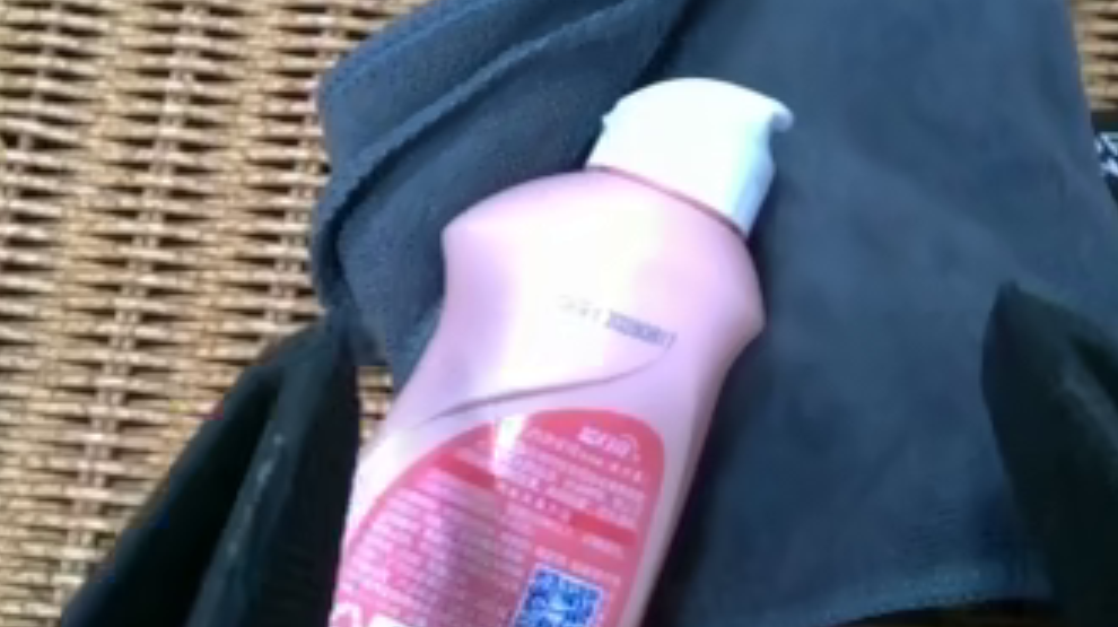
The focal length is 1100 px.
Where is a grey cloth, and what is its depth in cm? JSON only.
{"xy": [879, 279], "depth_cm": 17.9}
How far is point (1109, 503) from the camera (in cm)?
9.4
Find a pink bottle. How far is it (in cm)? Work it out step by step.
Position in the image: (550, 533)
Endpoints: (414, 370), (688, 479)
Span in pixels = √((688 − 414)² + (479 − 370)²) = 295 px
Actual span ≈ 4.5 cm
Distance = focal length × actual span / span in pixels = 1100 × 4.5 / 295 = 16.8 cm
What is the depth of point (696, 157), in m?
0.17
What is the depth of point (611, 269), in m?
0.16
